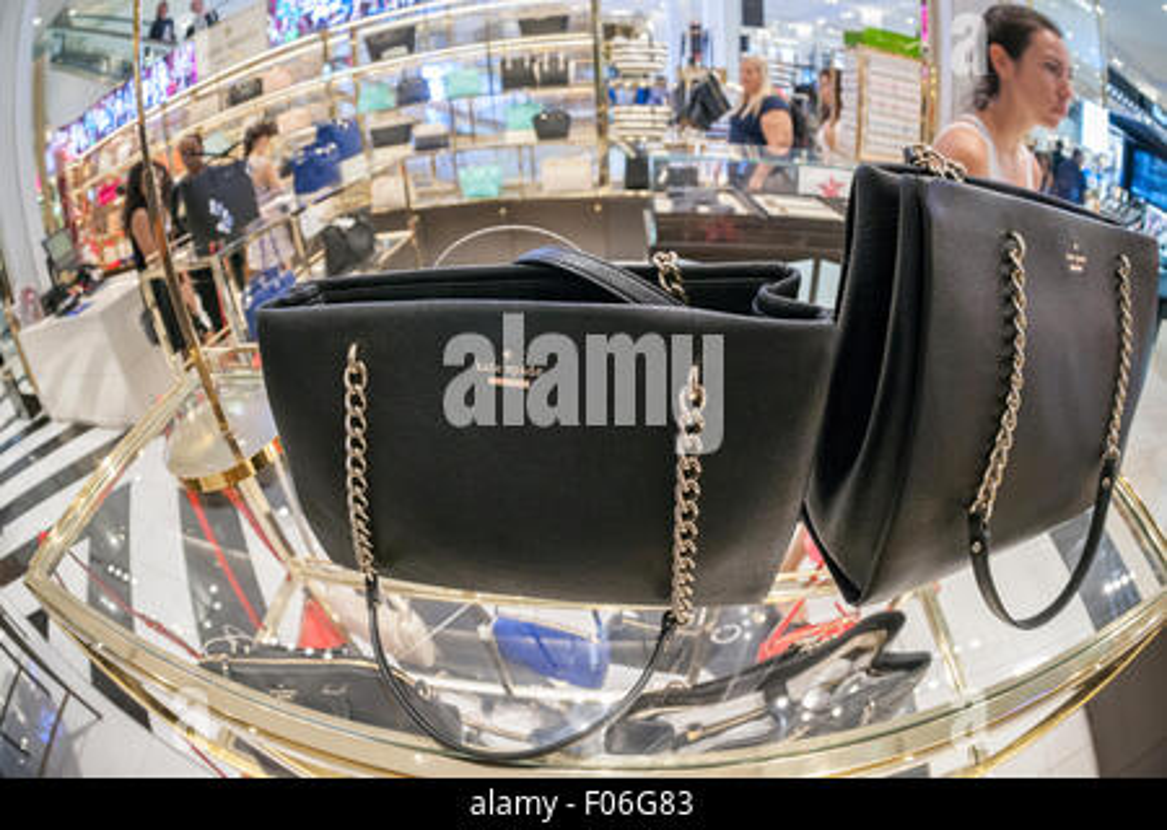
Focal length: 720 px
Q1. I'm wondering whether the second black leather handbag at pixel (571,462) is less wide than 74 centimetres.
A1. yes

